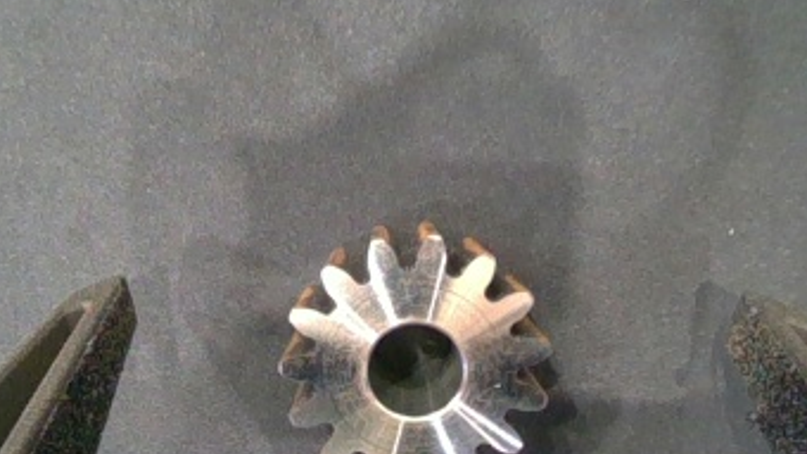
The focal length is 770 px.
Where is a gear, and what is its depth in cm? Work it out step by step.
Location: (411, 360)
Edges: (321, 277), (506, 452)
Span in pixels = √((506 - 321)² + (452 - 277)²) = 255 px
Real span ≈ 4.1 cm
Depth = focal length × real span / span in pixels = 770 × 4.1 / 255 = 12.4 cm
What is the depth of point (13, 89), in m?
0.14
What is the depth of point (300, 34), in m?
0.13
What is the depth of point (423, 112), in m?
0.14
